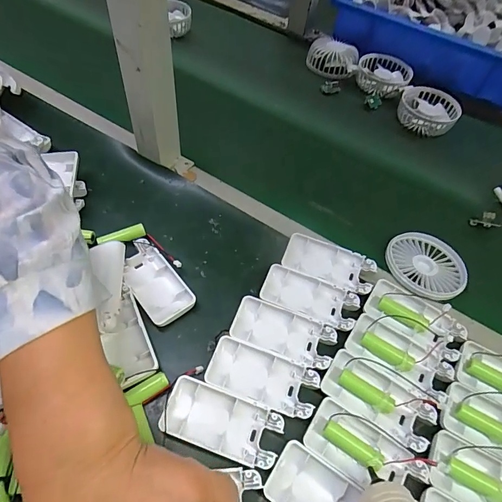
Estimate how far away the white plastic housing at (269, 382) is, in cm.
32.6
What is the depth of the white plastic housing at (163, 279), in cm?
37.2
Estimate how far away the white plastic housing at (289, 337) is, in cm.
35.1
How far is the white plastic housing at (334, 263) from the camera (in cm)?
39.9
